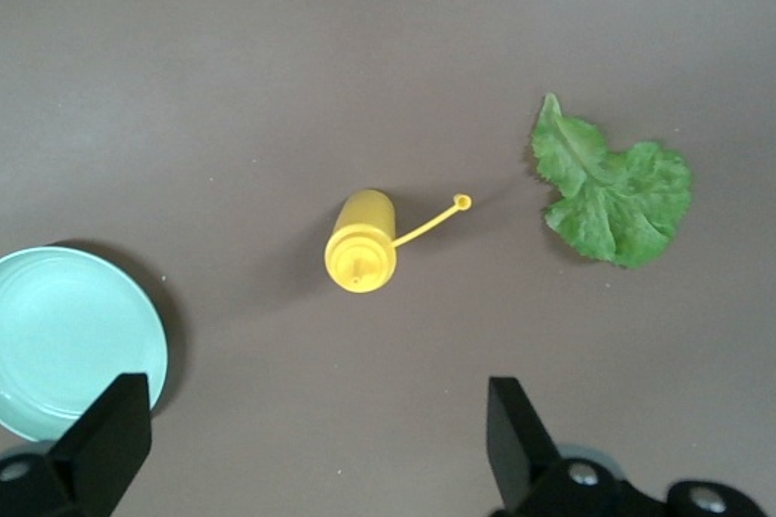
**Question:** Sweeping sideways from the photo's centre, which direction gets you to the edge without ever passing the leaf, left or right?
**Answer:** left

**Question:** Viewing this photo upside down, on which side of the leaf does the yellow squeeze bottle seen at (363, 245) appear: left or right?
**Answer:** right

